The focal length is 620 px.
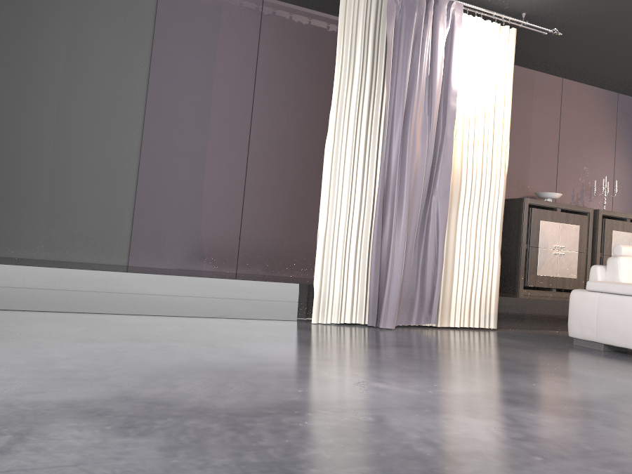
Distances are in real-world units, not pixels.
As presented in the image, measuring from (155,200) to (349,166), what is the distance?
1791 millimetres

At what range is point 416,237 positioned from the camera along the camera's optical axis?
17.3 feet

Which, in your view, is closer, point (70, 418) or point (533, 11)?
point (70, 418)

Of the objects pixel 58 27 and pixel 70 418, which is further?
pixel 58 27

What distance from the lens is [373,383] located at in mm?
2832

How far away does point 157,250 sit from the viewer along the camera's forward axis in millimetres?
5568

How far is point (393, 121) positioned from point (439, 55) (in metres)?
0.74

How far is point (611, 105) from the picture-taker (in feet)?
26.4

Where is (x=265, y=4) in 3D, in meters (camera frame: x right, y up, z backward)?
(-0.50, 2.27, -5.97)

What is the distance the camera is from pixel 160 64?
5.55m

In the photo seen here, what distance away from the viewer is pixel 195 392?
7.74 ft

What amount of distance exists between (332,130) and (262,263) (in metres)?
1.62

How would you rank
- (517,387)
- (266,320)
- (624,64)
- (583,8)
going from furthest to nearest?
(624,64)
(583,8)
(266,320)
(517,387)

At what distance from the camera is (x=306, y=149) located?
618 centimetres

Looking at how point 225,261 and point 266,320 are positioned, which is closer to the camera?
point 266,320

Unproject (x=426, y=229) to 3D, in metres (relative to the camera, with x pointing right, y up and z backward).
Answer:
(0.95, 0.07, -5.37)

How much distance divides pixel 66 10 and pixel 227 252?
254 cm

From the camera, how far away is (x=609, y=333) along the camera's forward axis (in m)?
4.80

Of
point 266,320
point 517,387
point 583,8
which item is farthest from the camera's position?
point 583,8

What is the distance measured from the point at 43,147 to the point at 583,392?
441 cm

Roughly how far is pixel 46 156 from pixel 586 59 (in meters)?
5.75

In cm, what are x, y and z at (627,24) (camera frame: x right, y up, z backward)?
(298, 204, -588)

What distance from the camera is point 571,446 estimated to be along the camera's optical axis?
208 centimetres
